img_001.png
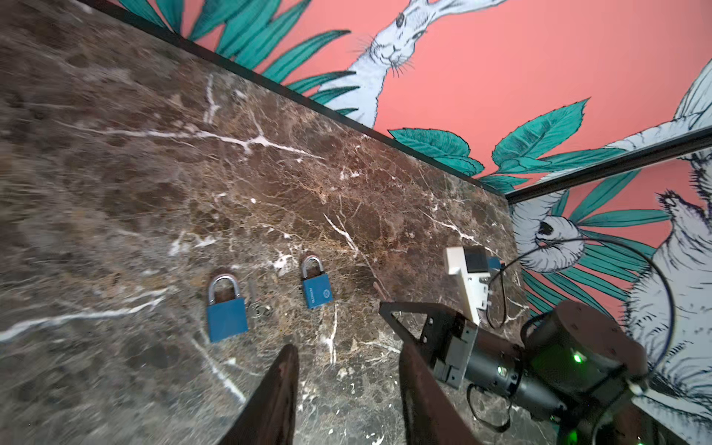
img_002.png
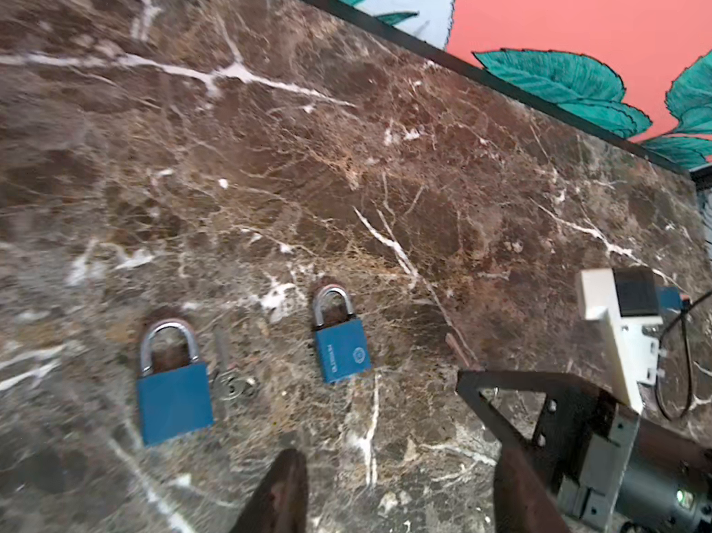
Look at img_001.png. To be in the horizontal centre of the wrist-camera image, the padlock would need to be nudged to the right.
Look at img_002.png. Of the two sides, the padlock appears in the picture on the left.
